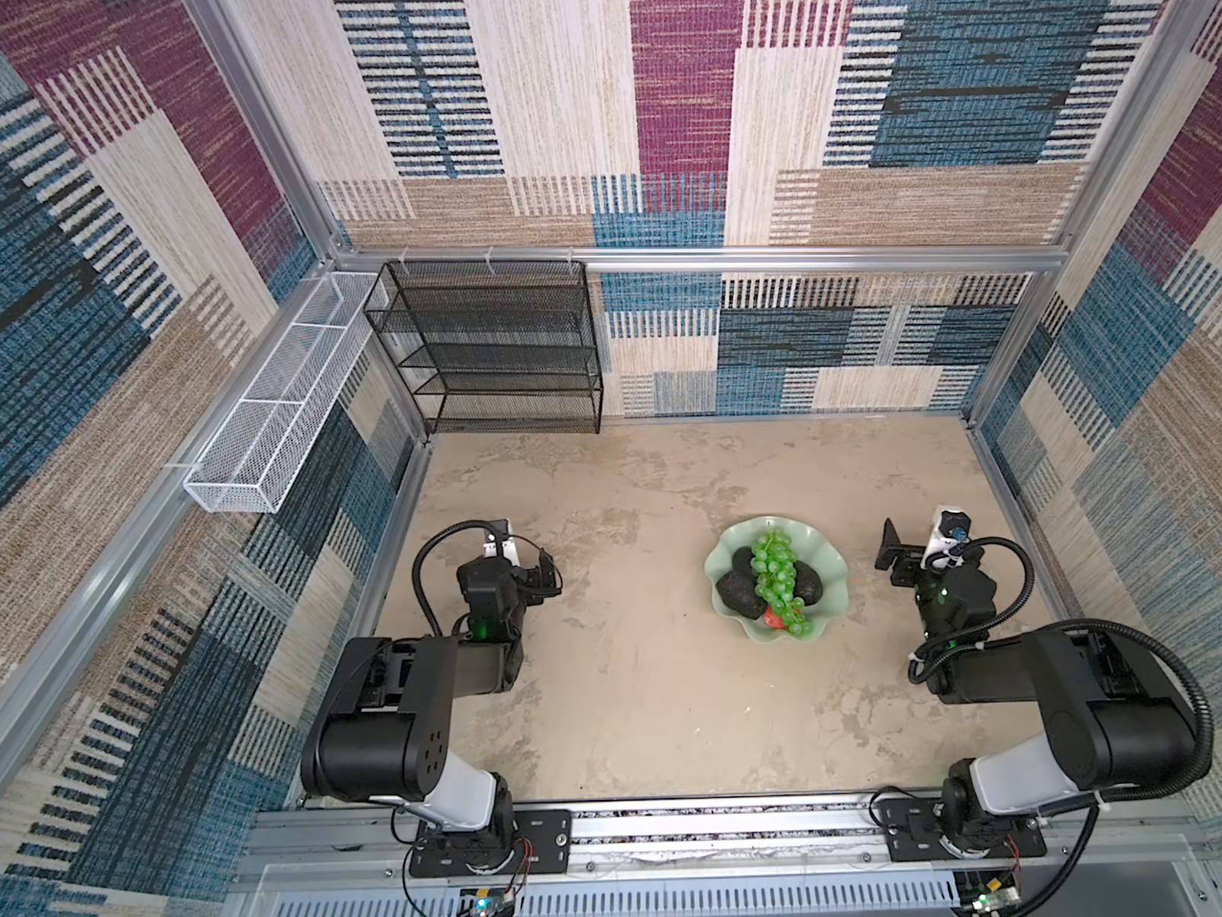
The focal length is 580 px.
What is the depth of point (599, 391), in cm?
117.9
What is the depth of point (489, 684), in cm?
65.8
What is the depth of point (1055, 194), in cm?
91.2
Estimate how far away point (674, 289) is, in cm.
104.4
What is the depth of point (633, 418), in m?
1.262
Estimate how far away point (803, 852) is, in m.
0.743
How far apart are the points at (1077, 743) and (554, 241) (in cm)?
93.9
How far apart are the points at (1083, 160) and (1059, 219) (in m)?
0.092
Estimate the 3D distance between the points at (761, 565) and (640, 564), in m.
0.243
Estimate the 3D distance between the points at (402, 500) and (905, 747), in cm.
100.2
